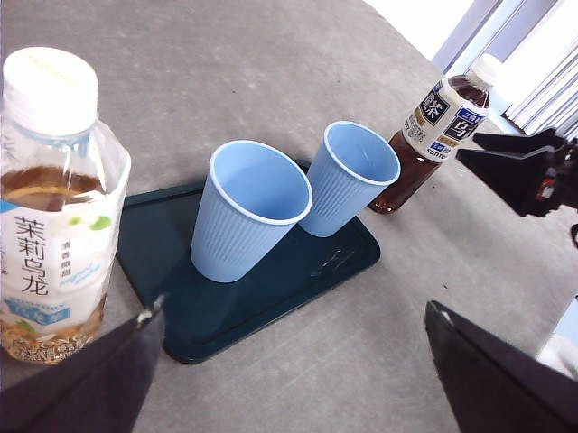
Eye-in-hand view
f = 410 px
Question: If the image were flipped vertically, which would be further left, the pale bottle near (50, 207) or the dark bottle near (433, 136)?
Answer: The pale bottle.

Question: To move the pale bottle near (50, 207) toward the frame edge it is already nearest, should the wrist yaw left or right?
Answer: Right.

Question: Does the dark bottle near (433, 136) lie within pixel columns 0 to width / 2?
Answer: No.

